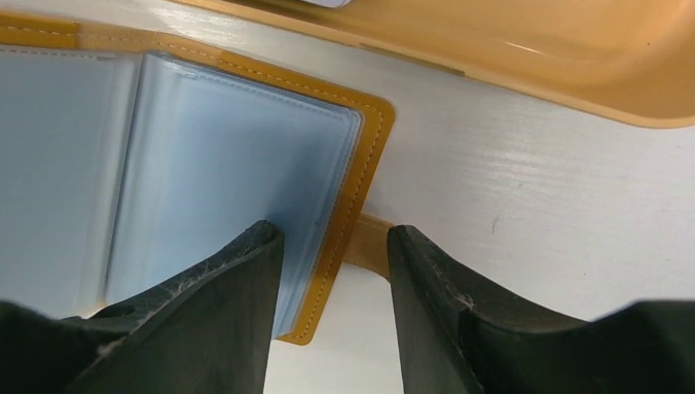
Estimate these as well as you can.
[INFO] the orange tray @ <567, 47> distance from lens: 139 millimetres.
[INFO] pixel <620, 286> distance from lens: 187 millimetres.
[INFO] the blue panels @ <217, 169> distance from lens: 143 millimetres.
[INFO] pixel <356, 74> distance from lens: 141 millimetres.
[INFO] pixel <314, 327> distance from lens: 183 millimetres.
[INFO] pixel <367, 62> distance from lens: 140 millimetres.
